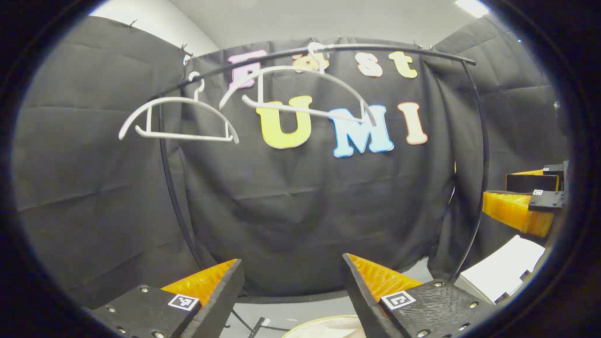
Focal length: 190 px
1. Estimate the distance between the camera and the rail at pixel (339, 47).
0.341 m
2. Estimate the distance between the camera and point (217, 240).
0.983 m
3. Estimate the distance between the camera and point (437, 163).
0.963 m
4. Estimate the distance between the camera and point (144, 95).
0.721 m
